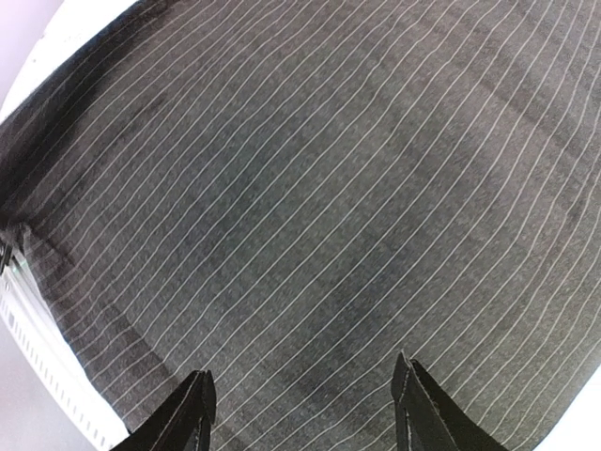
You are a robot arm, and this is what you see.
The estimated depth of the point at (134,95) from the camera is 24 centimetres.
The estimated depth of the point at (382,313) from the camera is 17 centimetres.
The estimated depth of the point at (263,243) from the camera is 19 centimetres.
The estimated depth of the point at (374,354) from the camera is 17 centimetres.
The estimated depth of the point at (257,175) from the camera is 20 centimetres.
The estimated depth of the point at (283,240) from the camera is 19 centimetres.
